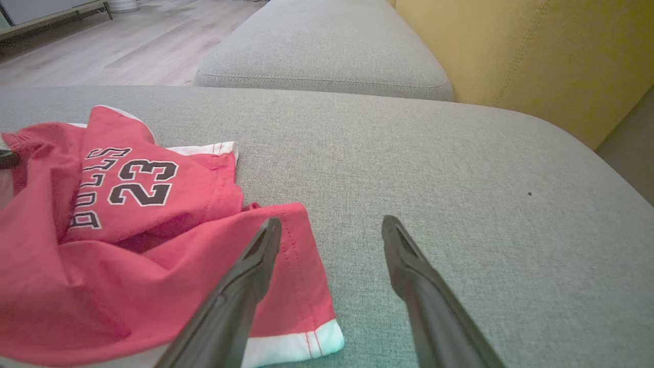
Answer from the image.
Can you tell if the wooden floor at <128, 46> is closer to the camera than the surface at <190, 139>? no
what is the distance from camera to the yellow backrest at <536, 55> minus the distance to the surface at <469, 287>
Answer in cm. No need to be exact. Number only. 25
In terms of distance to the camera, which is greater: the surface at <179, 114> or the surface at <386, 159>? surface at <179, 114>
